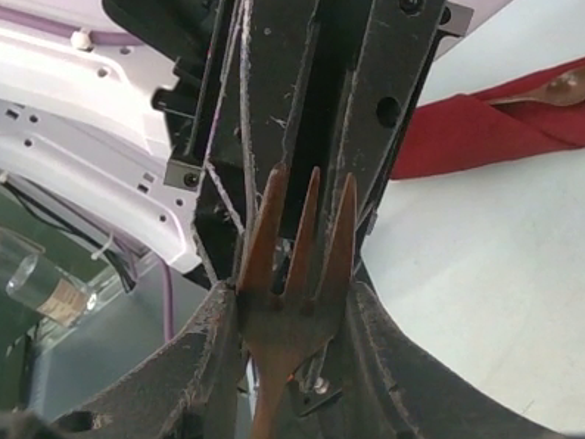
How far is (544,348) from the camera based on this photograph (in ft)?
1.44

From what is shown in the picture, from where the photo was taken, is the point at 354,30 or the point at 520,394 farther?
the point at 520,394

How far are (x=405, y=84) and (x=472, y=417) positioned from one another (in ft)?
0.43

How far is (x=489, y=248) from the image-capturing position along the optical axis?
0.52 meters

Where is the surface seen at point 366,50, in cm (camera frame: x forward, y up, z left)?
(18.4, 4.9, -2.1)

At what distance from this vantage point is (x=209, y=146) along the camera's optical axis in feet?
0.69

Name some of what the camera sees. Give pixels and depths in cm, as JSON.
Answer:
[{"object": "dark red napkin", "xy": [532, 120], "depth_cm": 54.5}, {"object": "spoon", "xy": [559, 87], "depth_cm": 53.2}]

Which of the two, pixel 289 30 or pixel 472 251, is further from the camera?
pixel 472 251

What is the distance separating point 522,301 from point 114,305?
0.59 metres

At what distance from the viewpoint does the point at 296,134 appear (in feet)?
0.60

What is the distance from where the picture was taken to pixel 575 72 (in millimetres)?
526

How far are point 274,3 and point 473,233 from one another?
400 mm

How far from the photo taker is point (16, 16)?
14.66 inches

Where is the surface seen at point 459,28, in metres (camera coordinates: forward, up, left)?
(0.210, 0.064, -0.055)

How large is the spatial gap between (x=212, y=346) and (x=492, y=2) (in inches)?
30.02

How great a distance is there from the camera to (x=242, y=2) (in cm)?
19.3

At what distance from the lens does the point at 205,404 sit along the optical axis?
81mm
